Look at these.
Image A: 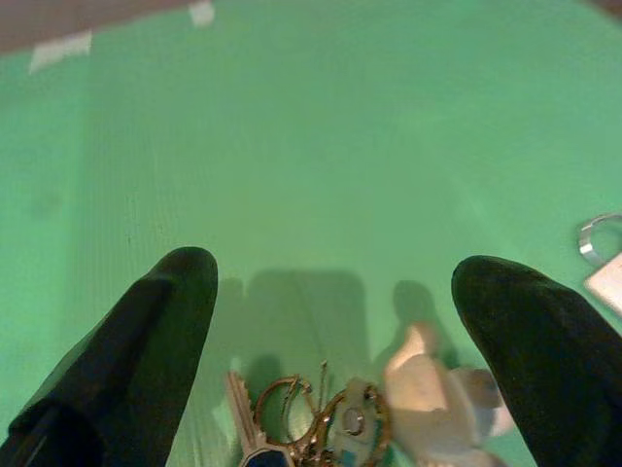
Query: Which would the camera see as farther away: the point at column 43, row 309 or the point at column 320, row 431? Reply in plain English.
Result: Of the point at column 43, row 309 and the point at column 320, row 431, the more remote from the camera is the point at column 43, row 309.
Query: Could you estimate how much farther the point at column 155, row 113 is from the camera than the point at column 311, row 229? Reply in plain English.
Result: The distance from the camera to the point at column 155, row 113 exceeds that to the point at column 311, row 229 by 6.1 cm.
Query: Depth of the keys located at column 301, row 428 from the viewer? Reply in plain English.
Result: The keys located at column 301, row 428 appear at a camera distance of 13.6 cm.
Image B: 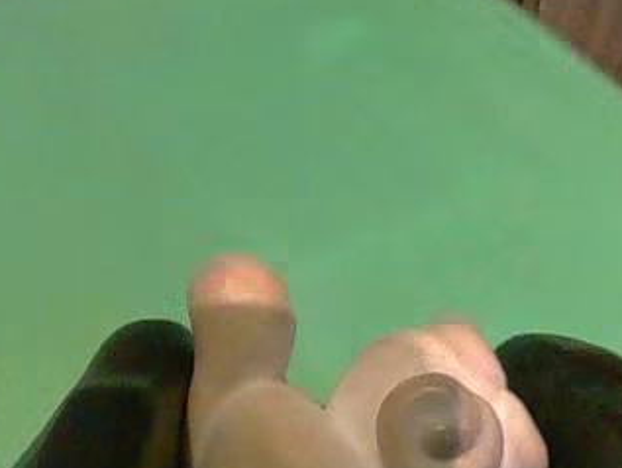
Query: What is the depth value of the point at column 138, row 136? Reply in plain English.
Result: The camera sees the point at column 138, row 136 at a depth of 29.1 cm.
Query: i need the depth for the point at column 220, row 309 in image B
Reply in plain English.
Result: The photo places the point at column 220, row 309 in image B at a depth of 8.4 cm.
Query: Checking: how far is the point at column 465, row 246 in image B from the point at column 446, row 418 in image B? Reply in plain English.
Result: A straight line from the point at column 465, row 246 in image B to the point at column 446, row 418 in image B would be 18.7 cm long.
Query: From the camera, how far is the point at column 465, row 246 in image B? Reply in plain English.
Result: The range from the camera to the point at column 465, row 246 in image B is 25.5 cm.
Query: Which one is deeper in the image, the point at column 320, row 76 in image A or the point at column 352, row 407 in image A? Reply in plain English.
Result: Seen from the camera, of the point at column 352, row 407 in image A and the point at column 320, row 76 in image A the further one is the point at column 320, row 76 in image A.
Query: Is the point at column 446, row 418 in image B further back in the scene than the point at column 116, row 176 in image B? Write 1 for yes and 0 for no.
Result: 0
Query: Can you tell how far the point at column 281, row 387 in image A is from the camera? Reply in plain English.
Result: Seen from the camera, the point at column 281, row 387 in image A lies at a depth of 14.7 cm.
